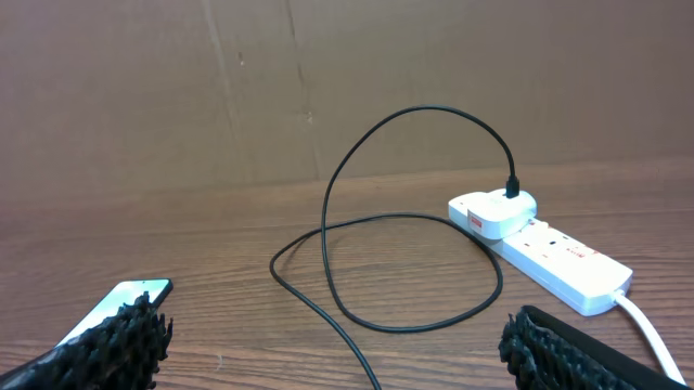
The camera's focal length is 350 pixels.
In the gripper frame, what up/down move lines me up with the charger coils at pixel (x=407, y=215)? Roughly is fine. down by 16 cm
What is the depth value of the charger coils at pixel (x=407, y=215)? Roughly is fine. 50 cm
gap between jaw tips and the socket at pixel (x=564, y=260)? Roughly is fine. 32 cm
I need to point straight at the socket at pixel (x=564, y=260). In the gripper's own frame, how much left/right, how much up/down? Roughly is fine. right by 21 cm and down by 12 cm
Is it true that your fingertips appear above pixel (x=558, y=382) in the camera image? yes
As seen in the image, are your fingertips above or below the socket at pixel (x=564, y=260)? below
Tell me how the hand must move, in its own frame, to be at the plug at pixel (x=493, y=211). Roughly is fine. right by 16 cm, down by 10 cm and forward by 26 cm
